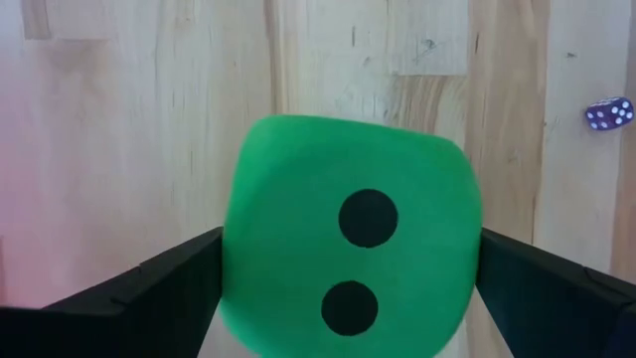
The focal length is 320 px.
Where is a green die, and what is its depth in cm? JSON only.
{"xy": [352, 232], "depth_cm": 8.9}
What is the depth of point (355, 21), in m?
0.158
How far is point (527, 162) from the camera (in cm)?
17.2
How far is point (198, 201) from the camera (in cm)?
16.4
